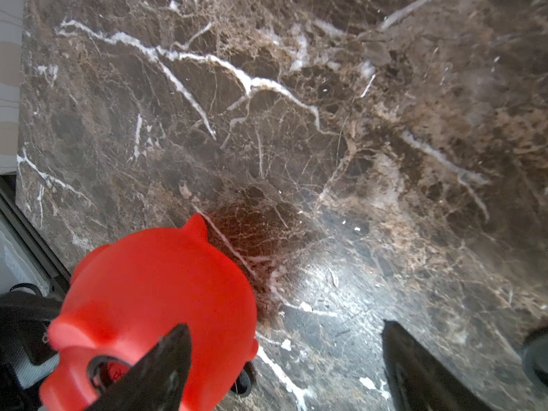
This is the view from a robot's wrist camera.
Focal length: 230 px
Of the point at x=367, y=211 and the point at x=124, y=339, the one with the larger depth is the point at x=367, y=211.
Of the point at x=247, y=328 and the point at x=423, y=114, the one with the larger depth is the point at x=247, y=328.
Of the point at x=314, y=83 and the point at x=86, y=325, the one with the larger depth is the point at x=314, y=83.
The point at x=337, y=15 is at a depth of 13.1 centimetres.
